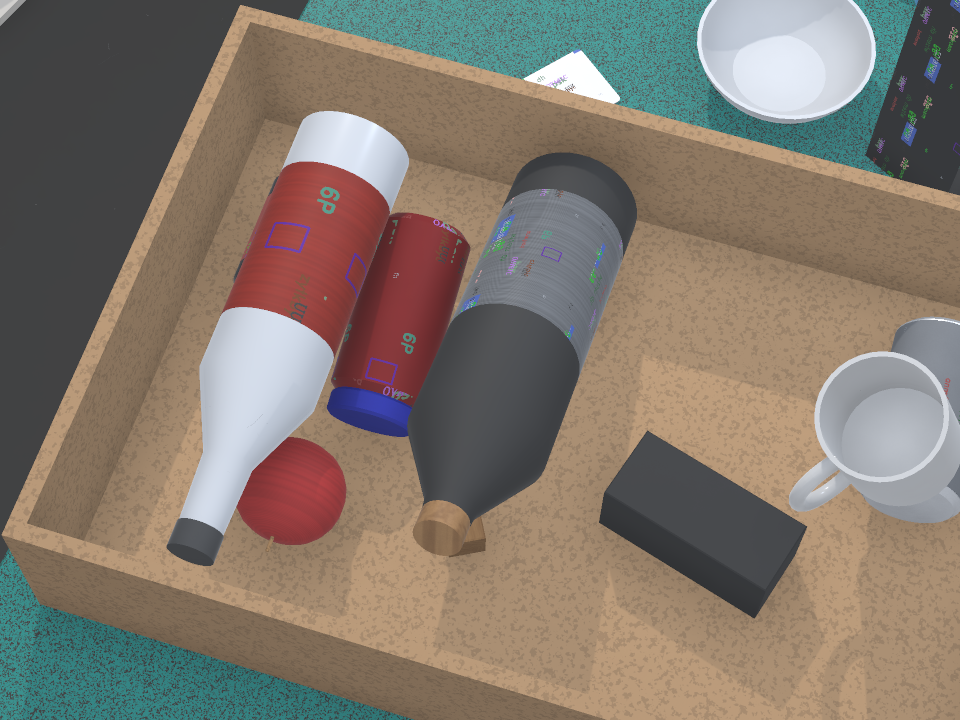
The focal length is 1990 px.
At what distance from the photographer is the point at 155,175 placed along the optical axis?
251.1cm

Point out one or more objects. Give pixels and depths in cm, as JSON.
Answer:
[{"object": "jar", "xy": [398, 323], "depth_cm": 128.1}, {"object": "box", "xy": [701, 524], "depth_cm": 124.3}]

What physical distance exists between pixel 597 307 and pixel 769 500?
175 millimetres

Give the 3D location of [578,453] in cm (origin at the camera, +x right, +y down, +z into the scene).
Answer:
(6.5, 6.2, 132.1)

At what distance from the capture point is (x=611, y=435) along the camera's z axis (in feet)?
4.35

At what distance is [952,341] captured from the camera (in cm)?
128.7

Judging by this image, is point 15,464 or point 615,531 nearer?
point 615,531

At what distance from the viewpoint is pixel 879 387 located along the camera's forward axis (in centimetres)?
124.8

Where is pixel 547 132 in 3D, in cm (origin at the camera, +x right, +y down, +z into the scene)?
(4.5, -15.3, 133.8)

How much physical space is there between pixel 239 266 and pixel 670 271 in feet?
0.98

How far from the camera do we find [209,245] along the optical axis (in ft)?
4.54

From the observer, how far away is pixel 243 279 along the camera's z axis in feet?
4.07

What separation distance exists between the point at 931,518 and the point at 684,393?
0.18 m

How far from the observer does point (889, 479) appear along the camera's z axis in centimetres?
115.1

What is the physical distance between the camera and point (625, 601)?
127.5 centimetres

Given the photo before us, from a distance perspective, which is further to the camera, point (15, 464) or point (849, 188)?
point (15, 464)

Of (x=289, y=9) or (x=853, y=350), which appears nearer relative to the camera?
(x=853, y=350)

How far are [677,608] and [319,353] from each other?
0.924 ft
